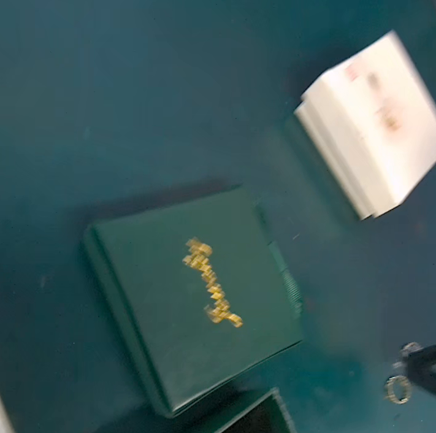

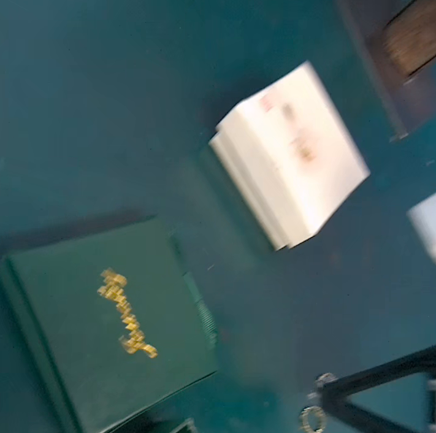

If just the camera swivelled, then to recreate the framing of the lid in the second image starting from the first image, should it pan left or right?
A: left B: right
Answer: B: right
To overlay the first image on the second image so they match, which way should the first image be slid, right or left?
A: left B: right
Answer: A: left
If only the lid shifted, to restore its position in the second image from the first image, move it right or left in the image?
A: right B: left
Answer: B: left
